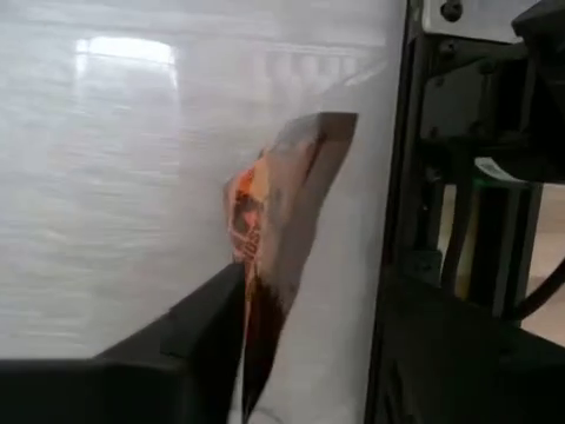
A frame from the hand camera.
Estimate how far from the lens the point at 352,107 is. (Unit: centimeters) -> 19.4 cm
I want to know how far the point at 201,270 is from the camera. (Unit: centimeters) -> 19.6 cm
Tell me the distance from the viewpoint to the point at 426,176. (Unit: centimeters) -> 17.9 cm
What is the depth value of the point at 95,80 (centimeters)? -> 17.1 cm
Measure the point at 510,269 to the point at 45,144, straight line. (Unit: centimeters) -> 23.6 cm
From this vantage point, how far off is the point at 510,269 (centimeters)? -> 19.6 cm
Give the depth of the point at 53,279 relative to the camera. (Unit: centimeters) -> 18.2 cm
